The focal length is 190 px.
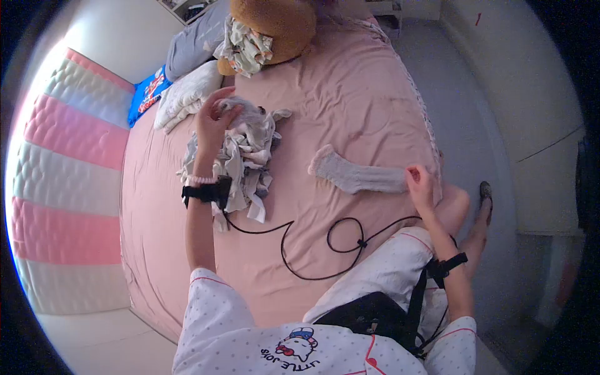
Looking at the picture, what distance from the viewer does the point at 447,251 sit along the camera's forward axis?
31.0 centimetres

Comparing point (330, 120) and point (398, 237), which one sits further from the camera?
point (330, 120)

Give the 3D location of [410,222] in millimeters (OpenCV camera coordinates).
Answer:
(296, 98, 437)

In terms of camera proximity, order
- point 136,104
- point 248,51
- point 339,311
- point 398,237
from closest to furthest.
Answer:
point 339,311 → point 398,237 → point 248,51 → point 136,104

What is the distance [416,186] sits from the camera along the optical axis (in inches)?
14.63

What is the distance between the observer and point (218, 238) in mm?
590

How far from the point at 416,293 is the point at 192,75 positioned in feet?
3.857

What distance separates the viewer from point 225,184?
38.2 centimetres

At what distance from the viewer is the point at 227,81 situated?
2.382 feet

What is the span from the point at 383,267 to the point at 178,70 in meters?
1.186

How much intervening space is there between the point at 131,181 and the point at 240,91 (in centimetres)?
90.0

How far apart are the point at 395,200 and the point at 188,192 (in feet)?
1.618

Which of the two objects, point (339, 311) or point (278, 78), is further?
point (278, 78)

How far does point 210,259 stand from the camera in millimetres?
351

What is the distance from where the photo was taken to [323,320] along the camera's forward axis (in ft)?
1.149

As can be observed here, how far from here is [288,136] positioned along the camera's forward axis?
587mm

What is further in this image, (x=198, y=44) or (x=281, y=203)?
(x=198, y=44)

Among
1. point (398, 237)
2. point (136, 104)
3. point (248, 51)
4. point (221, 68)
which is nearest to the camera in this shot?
point (398, 237)

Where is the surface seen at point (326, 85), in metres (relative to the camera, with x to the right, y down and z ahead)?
(0.094, -0.327, 0.572)

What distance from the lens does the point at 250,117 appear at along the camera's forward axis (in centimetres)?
33.4

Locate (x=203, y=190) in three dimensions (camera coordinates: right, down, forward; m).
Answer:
(-0.179, 0.011, 0.332)

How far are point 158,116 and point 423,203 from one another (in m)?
1.146

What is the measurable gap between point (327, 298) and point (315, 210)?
23.8cm
